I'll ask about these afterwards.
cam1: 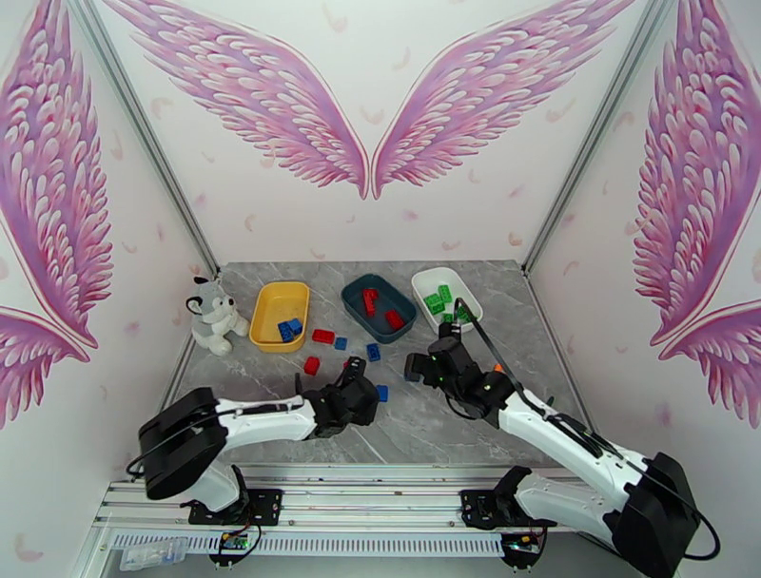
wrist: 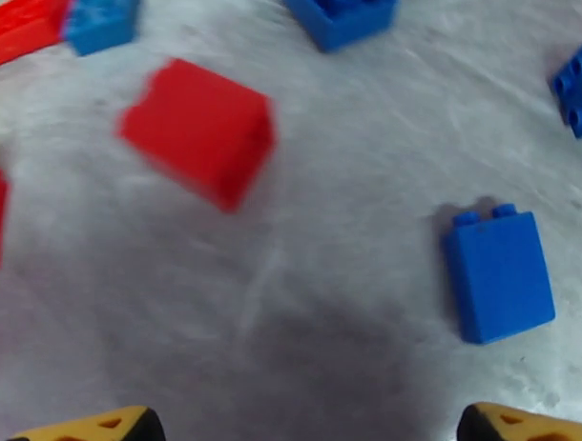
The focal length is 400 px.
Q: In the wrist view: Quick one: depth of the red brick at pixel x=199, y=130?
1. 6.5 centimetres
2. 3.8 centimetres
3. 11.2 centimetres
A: 3.
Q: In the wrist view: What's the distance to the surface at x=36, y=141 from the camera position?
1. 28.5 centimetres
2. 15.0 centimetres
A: 2.
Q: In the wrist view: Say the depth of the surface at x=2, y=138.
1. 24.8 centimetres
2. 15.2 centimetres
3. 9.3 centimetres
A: 2.
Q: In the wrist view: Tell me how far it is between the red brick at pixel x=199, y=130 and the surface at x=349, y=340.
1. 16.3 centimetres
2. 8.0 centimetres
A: 2.
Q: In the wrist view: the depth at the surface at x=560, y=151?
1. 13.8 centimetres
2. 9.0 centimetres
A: 1.
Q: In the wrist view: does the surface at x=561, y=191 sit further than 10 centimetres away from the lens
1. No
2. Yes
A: 2.
